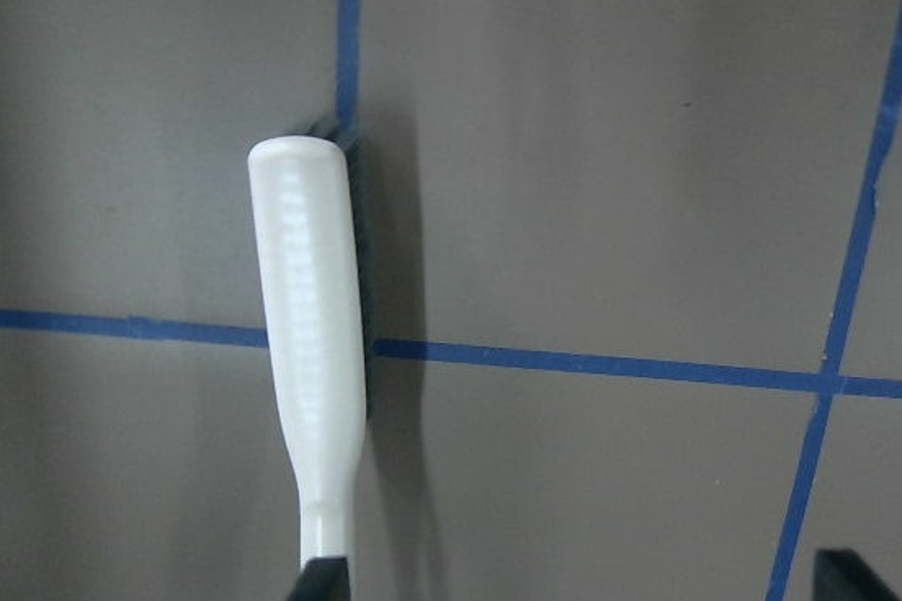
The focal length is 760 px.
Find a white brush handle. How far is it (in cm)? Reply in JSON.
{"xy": [298, 173], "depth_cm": 29.2}
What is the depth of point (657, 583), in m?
0.41
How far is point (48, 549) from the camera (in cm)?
40.1
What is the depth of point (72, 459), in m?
0.39
